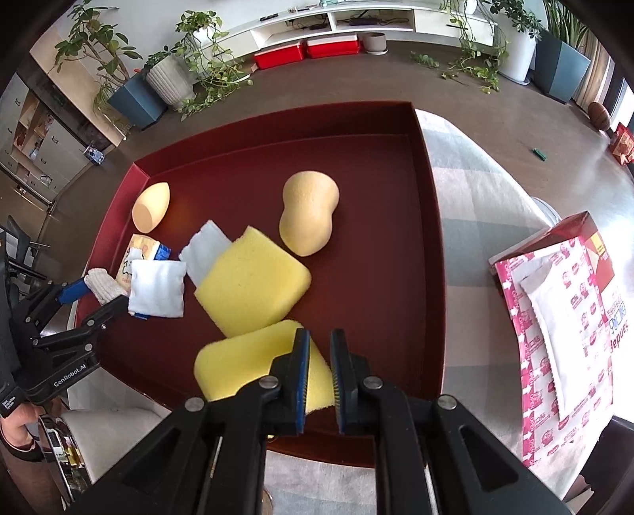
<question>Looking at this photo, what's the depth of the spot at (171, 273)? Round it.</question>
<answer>0.19 m</answer>
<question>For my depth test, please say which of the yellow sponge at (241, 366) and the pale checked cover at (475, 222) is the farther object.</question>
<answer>The pale checked cover</answer>
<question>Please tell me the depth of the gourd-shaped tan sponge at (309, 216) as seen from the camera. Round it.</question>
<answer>0.15 m</answer>
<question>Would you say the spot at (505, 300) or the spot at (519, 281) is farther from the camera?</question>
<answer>The spot at (505, 300)</answer>
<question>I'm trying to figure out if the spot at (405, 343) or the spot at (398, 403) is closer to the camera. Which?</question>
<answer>The spot at (398, 403)</answer>
